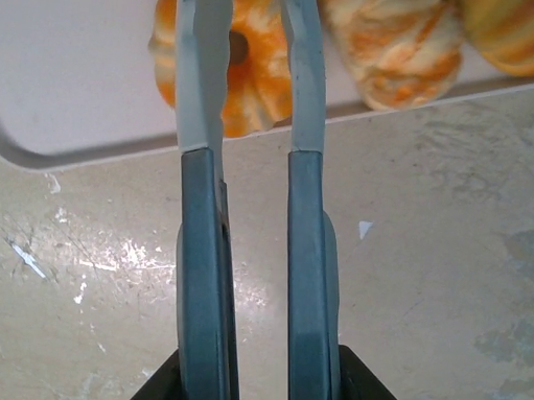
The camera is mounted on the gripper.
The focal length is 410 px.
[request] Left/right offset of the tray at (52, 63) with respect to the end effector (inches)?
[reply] left by 5.1
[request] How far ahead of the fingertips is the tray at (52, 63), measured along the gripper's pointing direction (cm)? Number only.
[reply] 19.6
